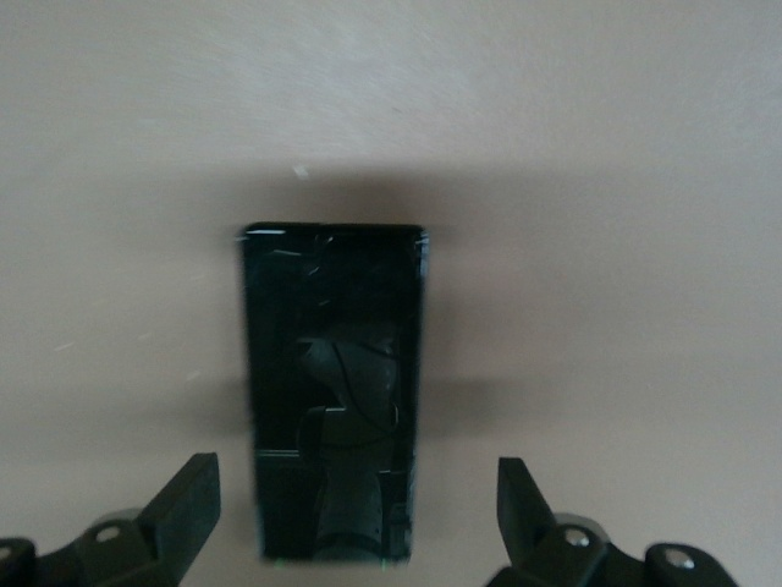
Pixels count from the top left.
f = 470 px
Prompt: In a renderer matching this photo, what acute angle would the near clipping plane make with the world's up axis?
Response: 73°.

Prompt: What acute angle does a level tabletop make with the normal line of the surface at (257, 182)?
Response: 90°.

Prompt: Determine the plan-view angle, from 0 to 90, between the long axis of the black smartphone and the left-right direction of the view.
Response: 88°.

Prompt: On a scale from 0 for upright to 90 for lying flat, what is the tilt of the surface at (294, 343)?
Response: 86°.

